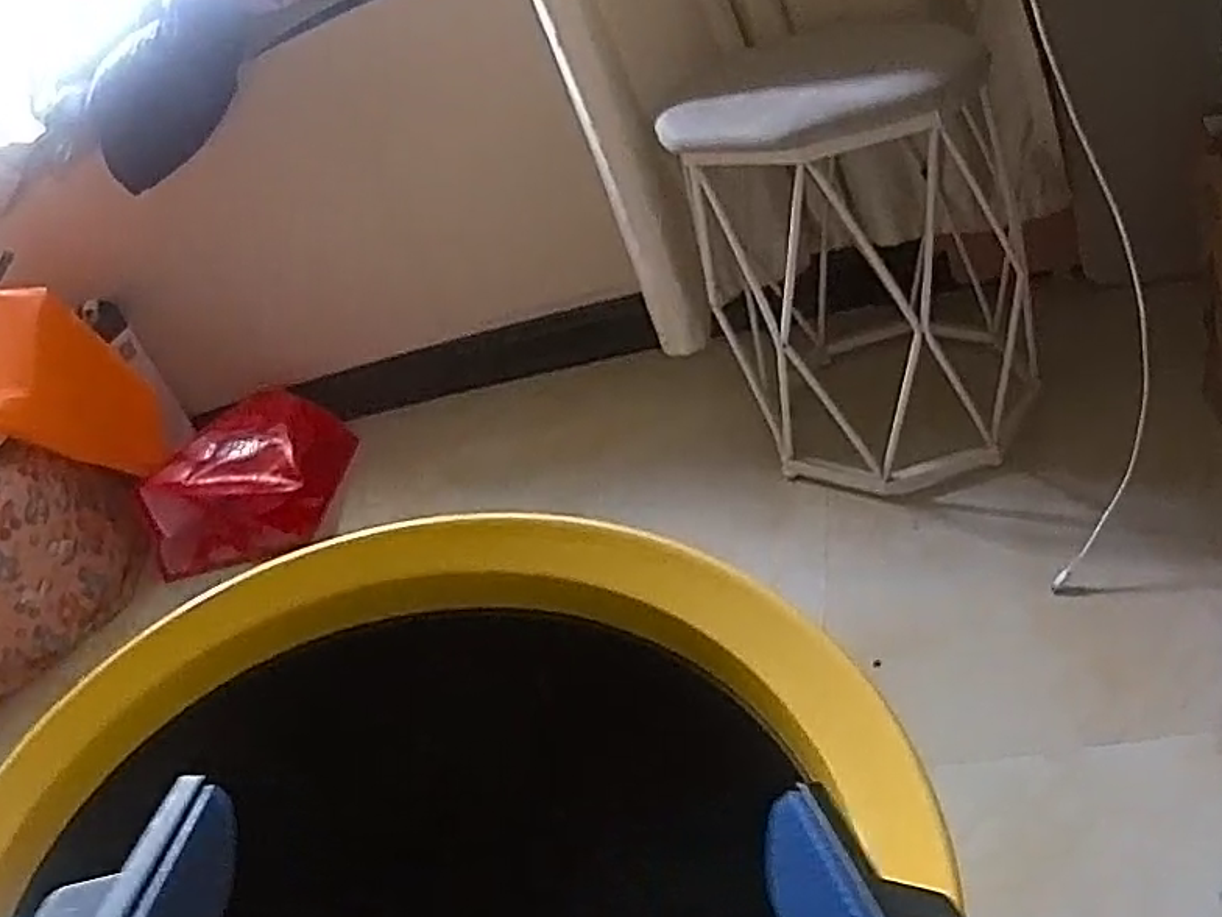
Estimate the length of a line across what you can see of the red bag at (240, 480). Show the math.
Real size ≈ 35.9 cm
Edges: (144, 505), (356, 452)
Size in the image = √((356 - 144)² + (505 - 452)²) = 219 px
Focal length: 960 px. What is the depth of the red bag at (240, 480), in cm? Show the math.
Depth = focal length × real size / size in the image = 960 × 35.9 / 219 = 157.4 cm
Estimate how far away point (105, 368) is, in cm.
146.0
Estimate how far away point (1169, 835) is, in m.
0.571
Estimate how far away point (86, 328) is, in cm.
144.9
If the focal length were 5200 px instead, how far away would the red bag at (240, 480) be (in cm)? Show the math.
Depth = focal length × real size / size in the image = 5200 × 35.9 / 219 = 852.4 cm
